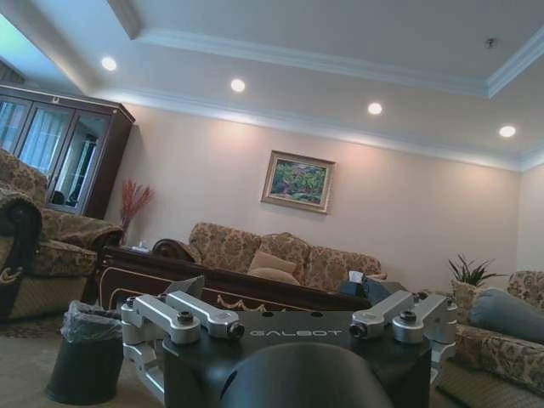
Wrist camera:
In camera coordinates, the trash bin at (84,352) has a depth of 1.11 m.
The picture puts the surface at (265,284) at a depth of 1.65 m.
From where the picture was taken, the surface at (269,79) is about 3.54 m away.
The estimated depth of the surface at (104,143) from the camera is 3.74 m.
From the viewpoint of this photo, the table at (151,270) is 1.70 m away.
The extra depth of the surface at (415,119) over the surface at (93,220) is 1.24 m.
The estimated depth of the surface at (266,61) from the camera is 3.25 m.
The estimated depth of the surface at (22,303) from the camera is 1.77 m.
